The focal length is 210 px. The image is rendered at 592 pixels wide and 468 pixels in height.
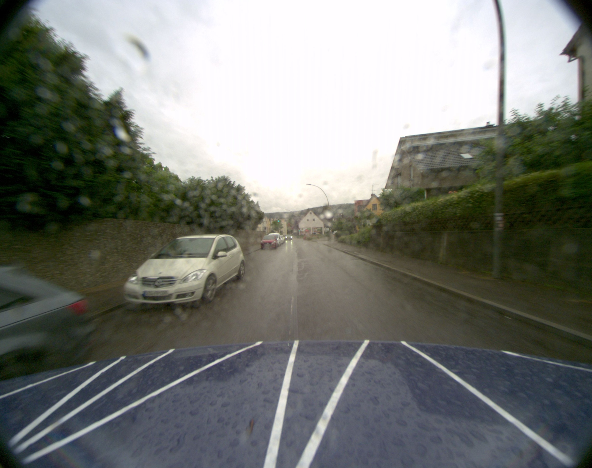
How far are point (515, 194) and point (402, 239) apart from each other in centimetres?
578

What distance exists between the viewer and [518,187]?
5613 mm

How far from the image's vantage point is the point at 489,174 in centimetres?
803

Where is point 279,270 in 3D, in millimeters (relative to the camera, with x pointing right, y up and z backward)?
(-789, -1541, -9316)

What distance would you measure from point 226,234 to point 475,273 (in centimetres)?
1724

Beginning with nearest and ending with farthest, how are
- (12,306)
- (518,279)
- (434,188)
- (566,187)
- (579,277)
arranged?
1. (12,306)
2. (579,277)
3. (566,187)
4. (518,279)
5. (434,188)

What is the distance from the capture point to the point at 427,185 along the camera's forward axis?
1816 centimetres

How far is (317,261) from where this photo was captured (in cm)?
1262

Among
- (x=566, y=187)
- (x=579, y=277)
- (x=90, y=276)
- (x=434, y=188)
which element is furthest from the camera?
(x=434, y=188)

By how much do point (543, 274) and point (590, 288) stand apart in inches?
31.4

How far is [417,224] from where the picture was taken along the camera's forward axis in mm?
10223

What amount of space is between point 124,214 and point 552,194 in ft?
57.9

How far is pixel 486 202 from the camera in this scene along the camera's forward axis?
6.56m

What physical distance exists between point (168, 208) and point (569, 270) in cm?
1553

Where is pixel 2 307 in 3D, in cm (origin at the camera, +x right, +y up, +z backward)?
(-237, -57, -168)

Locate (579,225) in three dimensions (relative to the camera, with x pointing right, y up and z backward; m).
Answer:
(5.88, 0.23, -4.33)

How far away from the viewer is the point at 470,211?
7029 millimetres

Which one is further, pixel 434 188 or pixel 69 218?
pixel 434 188

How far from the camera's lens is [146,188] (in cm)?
1233

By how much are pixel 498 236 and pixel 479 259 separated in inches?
51.2

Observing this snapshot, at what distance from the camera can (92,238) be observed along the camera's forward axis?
21.5ft

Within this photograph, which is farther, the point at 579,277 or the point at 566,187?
the point at 566,187
